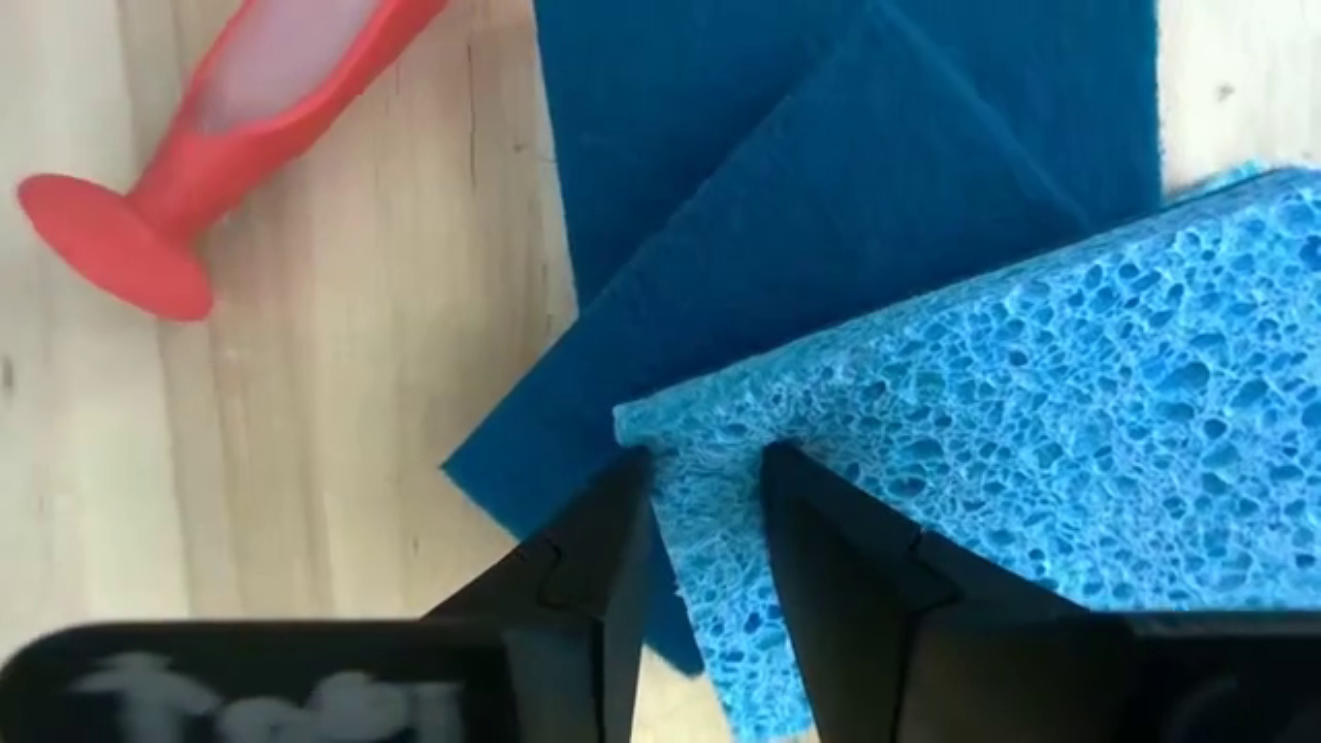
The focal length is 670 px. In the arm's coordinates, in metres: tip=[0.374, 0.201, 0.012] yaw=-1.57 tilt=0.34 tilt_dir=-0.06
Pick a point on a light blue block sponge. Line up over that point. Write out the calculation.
Light blue block sponge: at (1066, 405)
Going straight down, the gripper lands at: (722, 486)
Gap right in the image ≈ 0.051 m
Gap up in the image ≈ 0.014 m
Image right, in the arm's axes = (cos(yaw), sin(yaw)) = (cos(-1.57), sin(-1.57)) = (0.001, -1.000)
Image up, in the arm's axes = (-sin(yaw), cos(yaw)) = (1.000, 0.001)
Move = gap right · image right + gap up · image up = 0.051 · (0.001, -1.000) + 0.014 · (1.000, 0.001) = (0.014, -0.051) m
Goal = tip + move = (0.374, 0.201) + (0.014, -0.051) = (0.388, 0.150) m
Distance to move = √(0.014² + (-0.051)²) = 0.053 m
Lined up before moving (within 0.02 m)? 0.053 ≥ 0.02, so no
